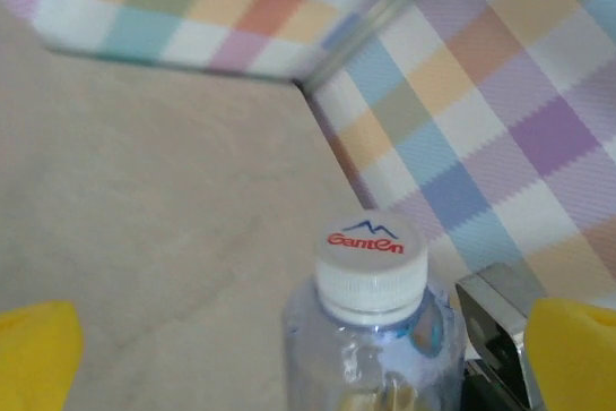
> How far sideways, vertically and forward or back is the bottle from the tool tip?
A: 2.4 cm to the left, then 4.4 cm up, then 3.2 cm forward
B: 2.4 cm to the right, then 4.4 cm up, then 3.2 cm forward
C: 2.4 cm to the right, then 4.4 cm down, then 3.2 cm forward
D: 2.4 cm to the left, then 4.4 cm down, then 3.2 cm forward
C
